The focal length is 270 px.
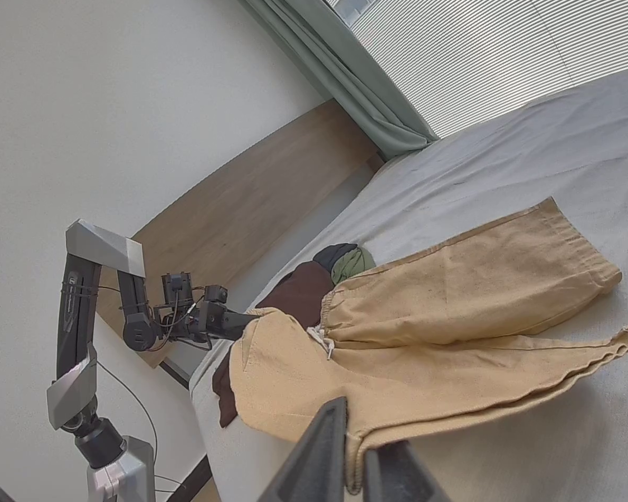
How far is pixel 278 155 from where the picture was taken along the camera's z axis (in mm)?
1233

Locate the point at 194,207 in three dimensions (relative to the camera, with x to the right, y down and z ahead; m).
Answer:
(-0.472, -0.171, 1.048)

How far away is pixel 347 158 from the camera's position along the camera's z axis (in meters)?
1.40

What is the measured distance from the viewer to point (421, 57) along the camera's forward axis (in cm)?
103.6

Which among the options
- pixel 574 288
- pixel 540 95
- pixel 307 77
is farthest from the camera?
pixel 307 77

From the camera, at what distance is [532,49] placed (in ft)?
2.35

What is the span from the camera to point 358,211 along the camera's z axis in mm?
1039

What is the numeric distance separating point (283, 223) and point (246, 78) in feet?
2.51

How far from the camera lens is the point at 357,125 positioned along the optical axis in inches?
57.03

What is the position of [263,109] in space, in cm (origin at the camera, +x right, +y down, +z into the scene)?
(-25.9, -68.3, 124.9)

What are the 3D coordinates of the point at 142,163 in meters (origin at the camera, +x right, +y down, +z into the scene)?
(-0.691, -0.346, 0.994)

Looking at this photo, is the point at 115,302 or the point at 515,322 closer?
the point at 515,322

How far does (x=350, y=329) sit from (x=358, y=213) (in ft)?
2.20

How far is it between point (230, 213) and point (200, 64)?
761mm

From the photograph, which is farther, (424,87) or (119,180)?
(424,87)

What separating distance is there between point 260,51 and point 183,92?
48.7 cm

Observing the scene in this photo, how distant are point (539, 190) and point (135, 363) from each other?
4.309ft

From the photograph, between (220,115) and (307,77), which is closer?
(220,115)

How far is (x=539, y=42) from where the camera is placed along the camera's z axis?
680mm

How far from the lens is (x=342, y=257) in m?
0.68

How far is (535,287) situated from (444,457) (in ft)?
0.69

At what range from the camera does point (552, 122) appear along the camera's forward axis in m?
0.54

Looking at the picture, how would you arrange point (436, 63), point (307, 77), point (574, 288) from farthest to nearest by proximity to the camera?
point (307, 77) → point (436, 63) → point (574, 288)
